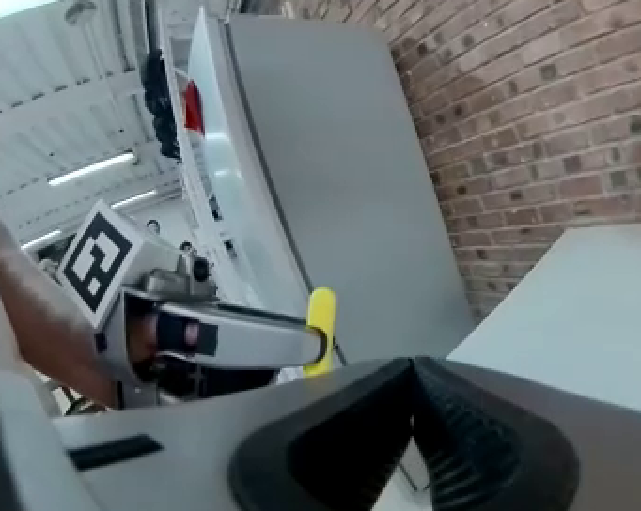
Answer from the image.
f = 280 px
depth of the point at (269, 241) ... 64cm.
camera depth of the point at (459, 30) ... 59cm.
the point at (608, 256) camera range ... 35cm.
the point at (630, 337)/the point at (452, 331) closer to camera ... The point at (630, 337).
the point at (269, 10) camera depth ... 152cm.
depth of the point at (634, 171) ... 35cm.
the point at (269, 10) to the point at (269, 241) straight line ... 177cm.
